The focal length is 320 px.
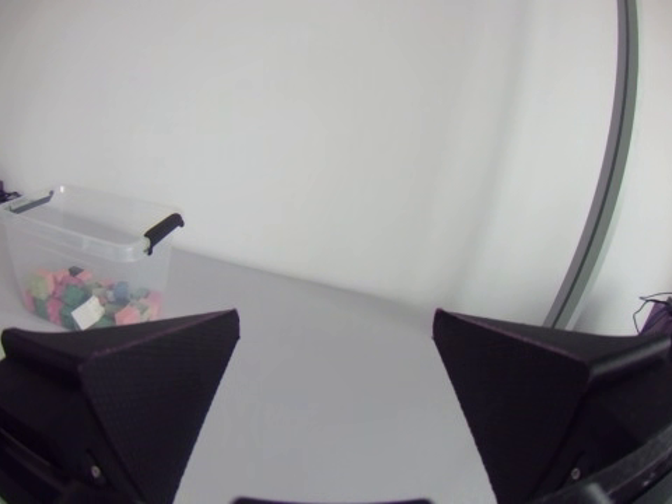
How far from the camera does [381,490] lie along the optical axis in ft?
0.919

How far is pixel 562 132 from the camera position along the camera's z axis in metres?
0.637

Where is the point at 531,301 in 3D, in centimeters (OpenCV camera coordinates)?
(57.0, 15.2, 80.1)

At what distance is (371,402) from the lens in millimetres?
421

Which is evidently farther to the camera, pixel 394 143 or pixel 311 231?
pixel 311 231

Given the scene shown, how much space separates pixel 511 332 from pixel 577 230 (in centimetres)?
93.9

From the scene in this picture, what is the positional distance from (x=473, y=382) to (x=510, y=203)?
0.761 metres

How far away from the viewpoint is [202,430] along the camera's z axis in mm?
302

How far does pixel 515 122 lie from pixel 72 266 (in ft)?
2.933

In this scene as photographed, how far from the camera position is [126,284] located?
12.46 inches

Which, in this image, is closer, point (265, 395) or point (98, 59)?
point (265, 395)

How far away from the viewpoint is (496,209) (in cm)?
70.9

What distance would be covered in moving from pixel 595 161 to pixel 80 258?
112.8 cm

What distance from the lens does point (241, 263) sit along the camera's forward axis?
750 mm

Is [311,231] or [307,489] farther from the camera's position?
[311,231]

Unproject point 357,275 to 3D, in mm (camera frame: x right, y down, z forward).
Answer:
(52, 56, 764)

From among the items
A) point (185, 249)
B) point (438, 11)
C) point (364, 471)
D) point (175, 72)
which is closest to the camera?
point (364, 471)

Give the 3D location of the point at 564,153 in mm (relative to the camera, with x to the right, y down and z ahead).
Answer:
(608, -254, 656)

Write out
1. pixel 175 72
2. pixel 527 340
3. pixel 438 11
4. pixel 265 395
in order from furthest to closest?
pixel 175 72 → pixel 438 11 → pixel 265 395 → pixel 527 340

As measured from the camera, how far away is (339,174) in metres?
0.683

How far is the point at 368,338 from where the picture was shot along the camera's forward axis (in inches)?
22.97

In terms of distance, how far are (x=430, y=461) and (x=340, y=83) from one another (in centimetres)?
69.8

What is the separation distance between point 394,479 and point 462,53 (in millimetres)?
803
